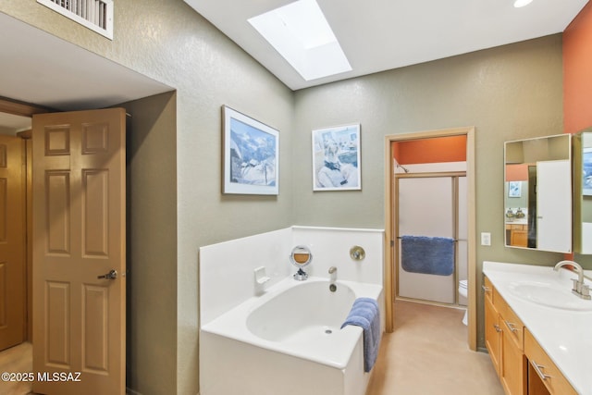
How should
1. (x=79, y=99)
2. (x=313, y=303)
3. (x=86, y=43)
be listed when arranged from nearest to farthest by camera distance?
(x=86, y=43), (x=79, y=99), (x=313, y=303)

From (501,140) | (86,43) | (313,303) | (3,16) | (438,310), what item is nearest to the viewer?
(3,16)

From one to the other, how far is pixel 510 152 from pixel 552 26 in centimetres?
97

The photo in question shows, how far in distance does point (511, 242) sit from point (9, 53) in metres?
3.55

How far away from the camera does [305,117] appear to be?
3.07 meters

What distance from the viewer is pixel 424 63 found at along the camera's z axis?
8.31 ft

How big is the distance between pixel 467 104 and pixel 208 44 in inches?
91.6

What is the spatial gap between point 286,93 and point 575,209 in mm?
2763

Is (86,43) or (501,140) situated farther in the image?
(501,140)

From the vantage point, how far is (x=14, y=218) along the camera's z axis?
2455 mm

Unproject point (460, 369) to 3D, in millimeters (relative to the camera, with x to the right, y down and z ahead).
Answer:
(1355, 1420, 2113)

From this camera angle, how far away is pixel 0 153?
7.66 ft

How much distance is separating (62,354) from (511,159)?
3.82 m

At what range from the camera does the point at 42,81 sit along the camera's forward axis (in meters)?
1.53

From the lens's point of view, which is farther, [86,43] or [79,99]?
[79,99]

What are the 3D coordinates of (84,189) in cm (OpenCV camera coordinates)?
(-148, -6, 180)

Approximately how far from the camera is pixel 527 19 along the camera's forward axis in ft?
6.31

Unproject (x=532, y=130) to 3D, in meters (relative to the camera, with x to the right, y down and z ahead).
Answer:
(2.01, -0.57, 2.18)

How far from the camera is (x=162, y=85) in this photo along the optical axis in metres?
1.62

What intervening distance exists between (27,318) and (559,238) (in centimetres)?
479

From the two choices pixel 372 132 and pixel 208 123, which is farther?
pixel 372 132

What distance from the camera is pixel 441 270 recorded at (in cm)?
351

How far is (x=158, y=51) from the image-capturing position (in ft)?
5.14
